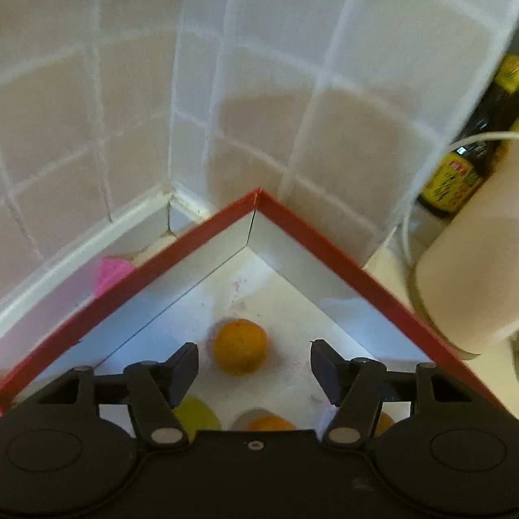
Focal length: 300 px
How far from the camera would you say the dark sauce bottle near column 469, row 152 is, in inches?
11.4 inches.
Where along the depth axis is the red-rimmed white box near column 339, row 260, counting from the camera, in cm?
19.2 centimetres.
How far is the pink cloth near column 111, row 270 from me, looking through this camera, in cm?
24.4 centimetres.
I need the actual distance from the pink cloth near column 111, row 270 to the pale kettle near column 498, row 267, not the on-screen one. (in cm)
35.7 centimetres.
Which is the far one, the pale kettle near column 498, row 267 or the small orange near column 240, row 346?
The pale kettle.
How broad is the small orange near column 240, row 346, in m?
0.040 metres.
